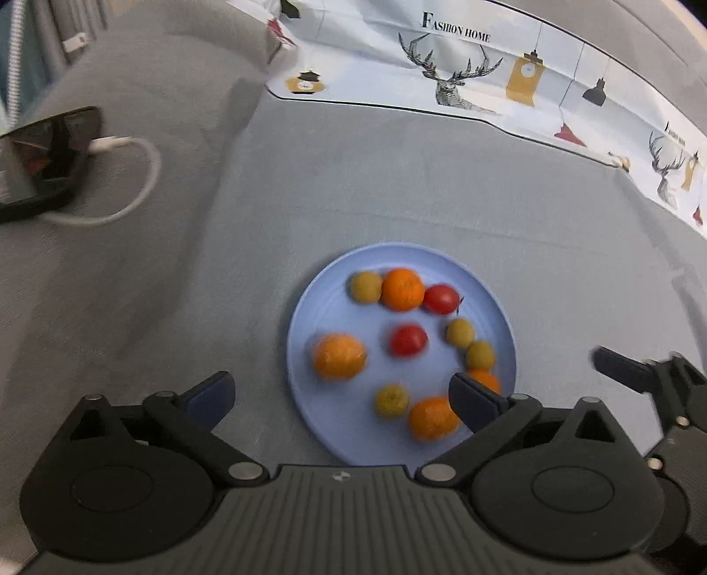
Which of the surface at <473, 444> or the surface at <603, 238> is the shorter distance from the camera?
surface at <473, 444>

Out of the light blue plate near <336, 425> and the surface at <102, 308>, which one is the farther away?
light blue plate near <336, 425>

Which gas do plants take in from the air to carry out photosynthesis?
Plants take in carbon dioxide for photosynthesis.

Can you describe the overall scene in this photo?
A round, pale blue plate holding small orange, red and olive-green round items sits on a grey cloth surface. Black gripper parts fill the bottom of the view, and a strip of printed fabric with deer and hanging lamps runs along the top. A dark, glossy object with a white cable lies at the left.

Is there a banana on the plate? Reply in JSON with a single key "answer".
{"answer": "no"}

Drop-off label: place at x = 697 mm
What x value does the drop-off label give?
697 mm

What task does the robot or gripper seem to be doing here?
It seems to be handling the small round, fruit-like items on a plate.

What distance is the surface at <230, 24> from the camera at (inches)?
9.0

